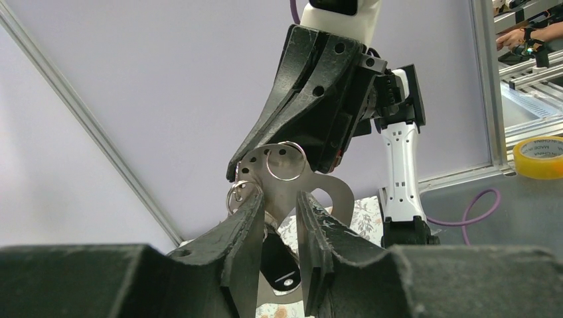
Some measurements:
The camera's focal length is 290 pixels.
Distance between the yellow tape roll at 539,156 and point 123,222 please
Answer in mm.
1099 millimetres
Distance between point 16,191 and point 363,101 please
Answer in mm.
812 millimetres
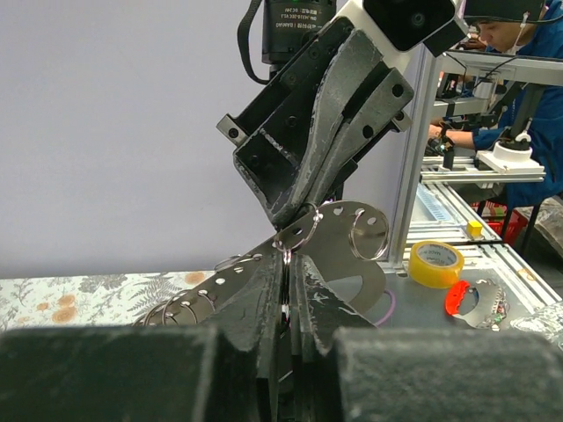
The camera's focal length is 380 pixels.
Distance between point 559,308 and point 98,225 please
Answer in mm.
849 millimetres
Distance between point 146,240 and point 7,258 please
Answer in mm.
283 millimetres
